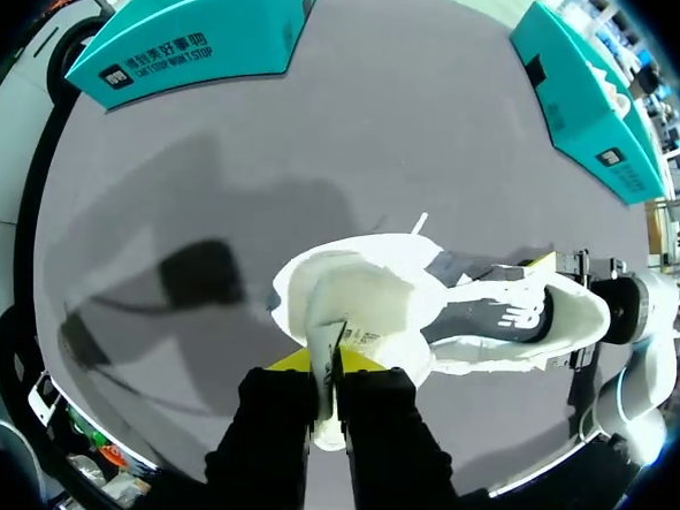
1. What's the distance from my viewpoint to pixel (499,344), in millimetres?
185 mm
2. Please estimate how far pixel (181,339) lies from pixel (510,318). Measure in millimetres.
339 mm
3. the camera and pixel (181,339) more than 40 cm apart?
no
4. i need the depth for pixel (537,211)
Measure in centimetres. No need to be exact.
23 cm
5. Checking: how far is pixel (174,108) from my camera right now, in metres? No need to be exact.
0.23 m
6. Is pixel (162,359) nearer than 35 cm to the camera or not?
yes
